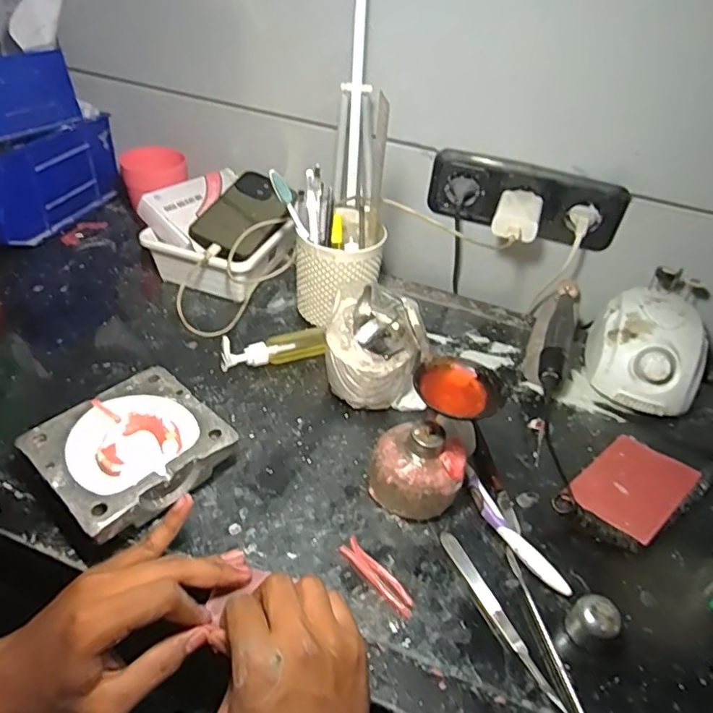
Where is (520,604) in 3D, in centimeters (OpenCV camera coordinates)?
(12.2, 18.4, 40.3)

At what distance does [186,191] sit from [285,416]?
0.32m

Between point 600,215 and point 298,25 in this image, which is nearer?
point 600,215

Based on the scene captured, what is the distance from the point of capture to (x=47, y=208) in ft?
2.26

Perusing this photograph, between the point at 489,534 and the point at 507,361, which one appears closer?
the point at 489,534

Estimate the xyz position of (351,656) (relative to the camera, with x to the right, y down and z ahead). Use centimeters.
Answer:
(-0.3, 17.4, 31.5)

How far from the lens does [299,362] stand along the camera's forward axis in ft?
1.89

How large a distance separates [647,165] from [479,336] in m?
0.25

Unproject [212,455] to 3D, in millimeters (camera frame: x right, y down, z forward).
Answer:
(-115, 79, 432)

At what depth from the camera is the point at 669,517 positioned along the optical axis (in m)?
0.45

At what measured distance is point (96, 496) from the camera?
39.0 centimetres

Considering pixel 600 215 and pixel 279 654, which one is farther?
pixel 600 215

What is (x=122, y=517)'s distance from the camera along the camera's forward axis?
38.6 centimetres

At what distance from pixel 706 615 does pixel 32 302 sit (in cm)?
69.8

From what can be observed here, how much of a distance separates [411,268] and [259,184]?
227mm

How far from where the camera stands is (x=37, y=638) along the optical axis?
0.33 m

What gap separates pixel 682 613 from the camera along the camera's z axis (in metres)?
0.41

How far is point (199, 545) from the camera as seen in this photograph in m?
0.41

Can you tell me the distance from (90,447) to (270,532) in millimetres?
154

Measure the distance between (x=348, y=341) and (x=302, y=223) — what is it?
0.16 metres

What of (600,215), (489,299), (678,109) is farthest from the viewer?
(489,299)

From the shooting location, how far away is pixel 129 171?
0.67 metres

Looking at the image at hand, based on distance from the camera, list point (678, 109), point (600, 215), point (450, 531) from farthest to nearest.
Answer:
point (600, 215) > point (678, 109) > point (450, 531)
